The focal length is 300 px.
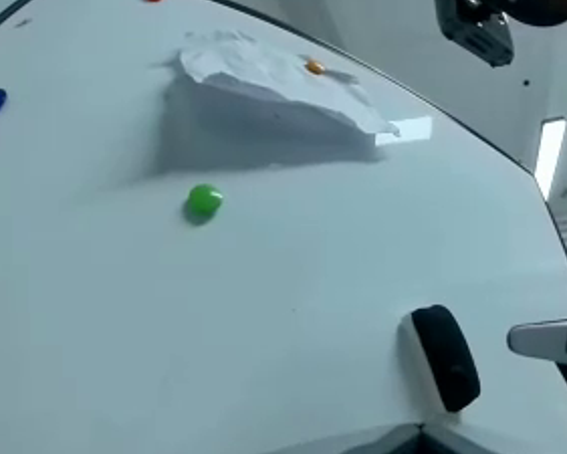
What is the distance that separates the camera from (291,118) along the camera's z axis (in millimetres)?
415

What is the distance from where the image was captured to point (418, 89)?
248.8 cm

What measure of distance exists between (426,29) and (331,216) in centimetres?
249.8

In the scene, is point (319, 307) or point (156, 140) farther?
point (156, 140)

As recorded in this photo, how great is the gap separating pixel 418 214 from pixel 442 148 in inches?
8.86

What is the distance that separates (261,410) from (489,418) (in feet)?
0.85

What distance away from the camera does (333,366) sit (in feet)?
0.82

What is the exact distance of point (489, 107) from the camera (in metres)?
2.38

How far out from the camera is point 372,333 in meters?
0.28

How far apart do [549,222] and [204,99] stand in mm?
813

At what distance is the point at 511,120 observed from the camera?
2.37 meters

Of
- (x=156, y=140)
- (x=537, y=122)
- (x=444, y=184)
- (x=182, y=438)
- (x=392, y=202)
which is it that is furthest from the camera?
(x=537, y=122)

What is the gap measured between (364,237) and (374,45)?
2.49 meters

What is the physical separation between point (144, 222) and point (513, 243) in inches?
22.52

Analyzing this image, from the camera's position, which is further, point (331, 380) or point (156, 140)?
point (156, 140)

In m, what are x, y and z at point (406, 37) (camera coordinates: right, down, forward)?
(0.828, -1.538, 2.154)

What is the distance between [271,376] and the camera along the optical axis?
0.23 m

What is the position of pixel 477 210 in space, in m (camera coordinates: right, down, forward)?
(0.333, -0.040, 0.467)

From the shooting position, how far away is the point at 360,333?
27.3 centimetres

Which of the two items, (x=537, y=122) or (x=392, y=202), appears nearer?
(x=392, y=202)

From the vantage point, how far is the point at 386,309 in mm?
297

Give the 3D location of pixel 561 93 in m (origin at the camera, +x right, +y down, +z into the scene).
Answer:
(2.302, -1.368, 1.913)

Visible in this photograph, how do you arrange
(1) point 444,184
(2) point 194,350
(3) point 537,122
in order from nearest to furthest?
1. (2) point 194,350
2. (1) point 444,184
3. (3) point 537,122
